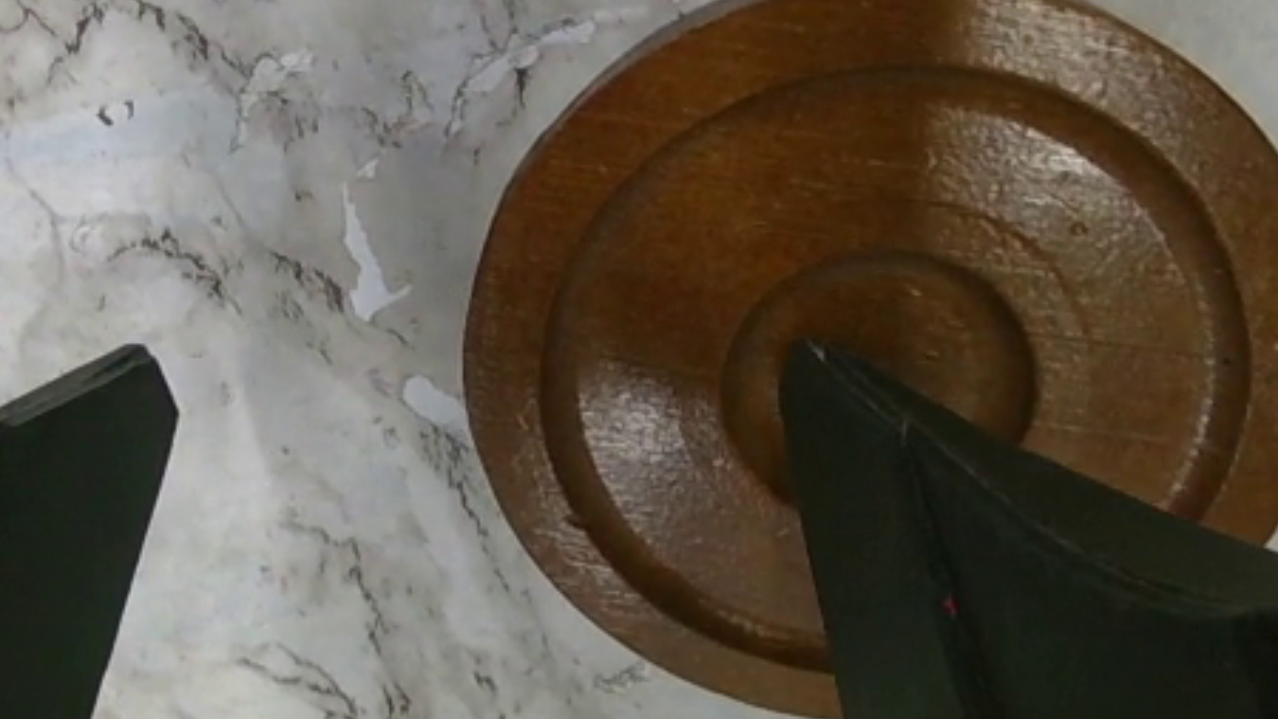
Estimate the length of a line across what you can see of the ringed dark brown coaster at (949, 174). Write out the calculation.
Real size ≈ 10.6 cm
Edge pixels: (492, 477), (1275, 156)
Size in pixels = sqrt((1275 - 492)^2 + (477 - 156)^2) = 846 px
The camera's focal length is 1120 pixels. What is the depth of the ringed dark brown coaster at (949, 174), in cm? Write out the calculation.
Depth = focal length * real size / size in pixels = 1120 * 10.6 / 846 = 14.0 cm
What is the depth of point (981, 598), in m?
0.087
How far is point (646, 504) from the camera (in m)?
0.159
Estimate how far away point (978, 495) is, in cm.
9.1
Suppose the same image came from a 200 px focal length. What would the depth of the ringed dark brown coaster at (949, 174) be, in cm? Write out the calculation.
Depth = focal length * real size / size in pixels = 200 * 10.6 / 846 = 2.5 cm
